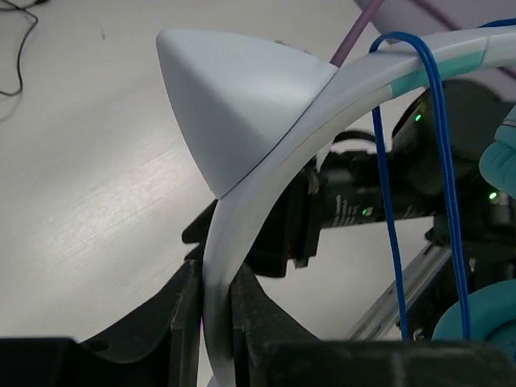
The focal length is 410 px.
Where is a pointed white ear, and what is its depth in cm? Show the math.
Location: (240, 91)
Edge pixels: (173, 29), (282, 138)
Size in the image = √((282 − 173)² + (138 − 29)²) = 154 px
Actual size ≈ 4.2 cm
Distance from the camera = focal length × actual size ÷ size in the image = 410 × 4.2 ÷ 154 = 11.2 cm
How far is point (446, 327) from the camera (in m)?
0.19
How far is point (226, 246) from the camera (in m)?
0.12
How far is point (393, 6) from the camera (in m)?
0.70
